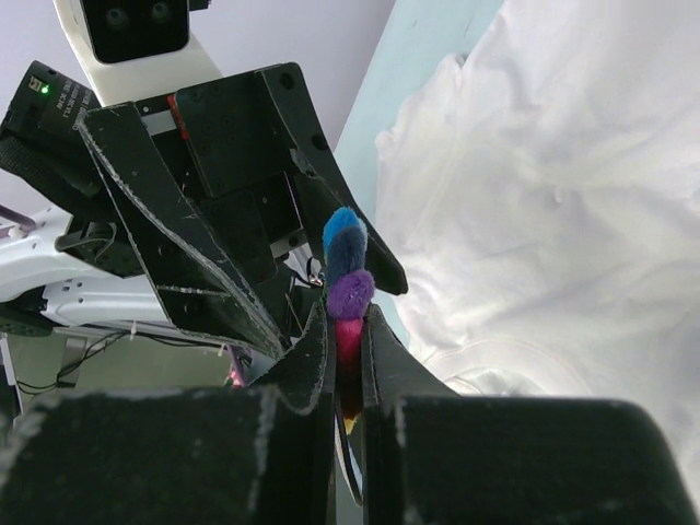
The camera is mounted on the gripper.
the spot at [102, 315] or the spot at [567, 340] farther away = the spot at [102, 315]
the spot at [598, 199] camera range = 268 mm
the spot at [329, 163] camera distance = 204 mm
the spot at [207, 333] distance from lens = 188 mm
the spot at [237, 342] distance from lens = 180 mm
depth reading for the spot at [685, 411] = 201 mm
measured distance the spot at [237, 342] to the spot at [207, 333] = 18 mm
